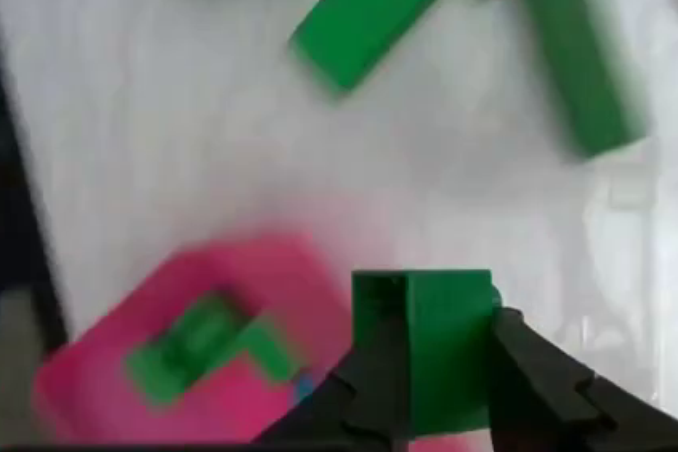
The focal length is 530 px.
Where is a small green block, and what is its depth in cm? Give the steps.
Position in the image: (425, 351)
Edges: (426, 271), (426, 433)
Size in pixels = 433 − 271 = 162 px
Actual size ≈ 2.8 cm
Depth = focal length × actual size / size in pixels = 530 × 2.8 / 162 = 9.2 cm
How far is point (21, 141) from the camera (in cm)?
26.8
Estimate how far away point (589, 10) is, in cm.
17.8
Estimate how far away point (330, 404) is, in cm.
6.6
